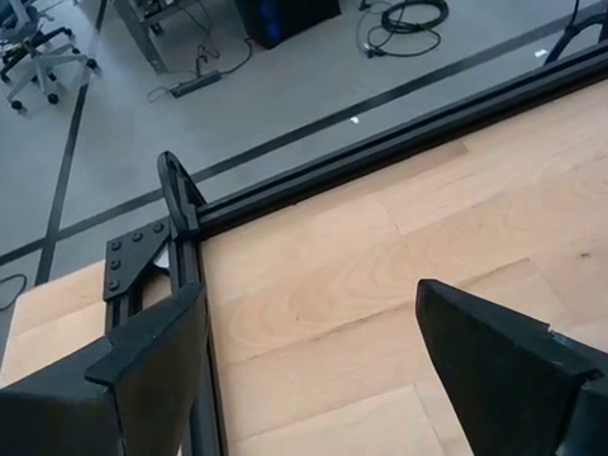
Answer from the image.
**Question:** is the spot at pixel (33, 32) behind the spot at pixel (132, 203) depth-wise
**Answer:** Yes

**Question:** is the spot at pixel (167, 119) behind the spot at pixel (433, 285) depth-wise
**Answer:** Yes

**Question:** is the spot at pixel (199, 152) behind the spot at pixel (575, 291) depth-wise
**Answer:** Yes

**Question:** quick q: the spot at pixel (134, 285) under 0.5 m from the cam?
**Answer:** Yes

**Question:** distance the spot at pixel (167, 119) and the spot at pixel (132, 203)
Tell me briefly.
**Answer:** I get 0.55 m.

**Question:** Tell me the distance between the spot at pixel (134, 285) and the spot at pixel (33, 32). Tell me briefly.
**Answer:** It comes to 2.89 m.

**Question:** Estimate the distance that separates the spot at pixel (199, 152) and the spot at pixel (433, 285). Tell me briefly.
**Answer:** Straight line: 1.82 m.

